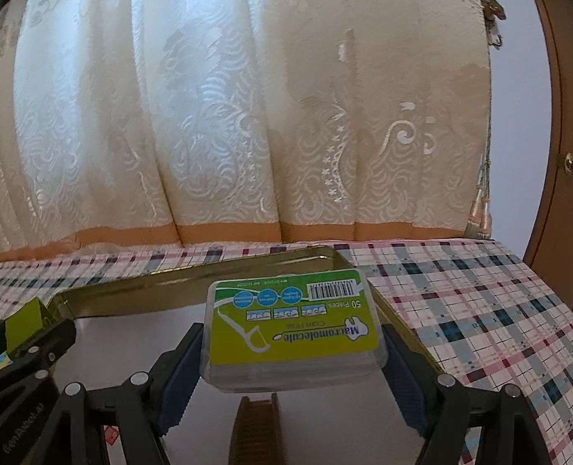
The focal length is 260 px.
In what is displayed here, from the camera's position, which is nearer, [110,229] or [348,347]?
[348,347]

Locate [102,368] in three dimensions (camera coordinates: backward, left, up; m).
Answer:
(-0.151, 0.156, -0.109)

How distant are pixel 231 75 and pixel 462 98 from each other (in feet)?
0.961

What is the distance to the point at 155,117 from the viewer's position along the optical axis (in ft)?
0.884

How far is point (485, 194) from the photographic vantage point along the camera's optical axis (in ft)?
1.214

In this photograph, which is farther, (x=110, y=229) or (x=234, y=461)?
(x=110, y=229)

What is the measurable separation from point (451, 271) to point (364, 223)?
138 millimetres

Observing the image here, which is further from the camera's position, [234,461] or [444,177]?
[444,177]

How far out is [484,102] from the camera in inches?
9.73

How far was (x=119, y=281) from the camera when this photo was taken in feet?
0.640

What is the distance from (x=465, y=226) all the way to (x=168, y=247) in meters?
0.469

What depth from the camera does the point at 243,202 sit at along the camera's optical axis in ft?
1.068

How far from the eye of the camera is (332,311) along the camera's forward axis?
103mm

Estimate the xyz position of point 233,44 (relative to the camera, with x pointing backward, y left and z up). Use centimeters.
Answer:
(-22.3, 5.9, 21.1)

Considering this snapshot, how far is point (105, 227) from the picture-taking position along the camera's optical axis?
34.3 centimetres

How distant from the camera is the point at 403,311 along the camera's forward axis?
0.225 meters

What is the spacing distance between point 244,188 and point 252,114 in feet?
0.306

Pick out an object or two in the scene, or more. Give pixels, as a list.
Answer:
- clear floss box (288, 330)
